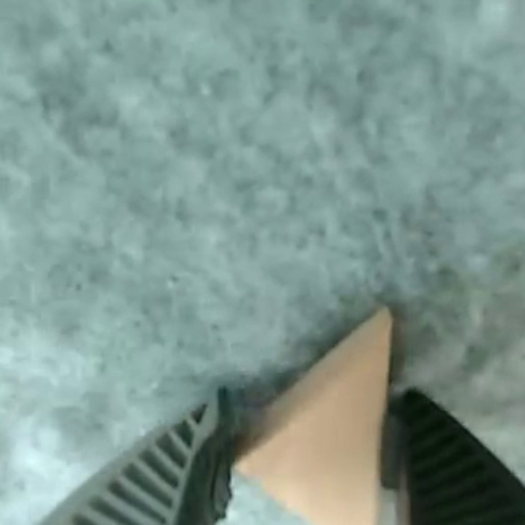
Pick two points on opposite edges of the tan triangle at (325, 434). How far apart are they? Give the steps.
Physical span ≈ 1.9 cm
Endpoints: (256, 430), (380, 438)
Span in the image = √((380 - 256)² + (438 - 430)²) = 124 px
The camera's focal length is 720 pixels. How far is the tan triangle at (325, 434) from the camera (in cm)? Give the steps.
Distance = focal length × physical span / span in the image = 720 × 1.9 / 124 = 11.0 cm
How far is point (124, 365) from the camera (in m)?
0.11
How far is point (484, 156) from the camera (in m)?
0.09
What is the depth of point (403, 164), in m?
0.09
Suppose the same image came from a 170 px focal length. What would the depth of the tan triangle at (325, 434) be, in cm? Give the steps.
Distance = focal length × physical span / span in the image = 170 × 1.9 / 124 = 2.6 cm
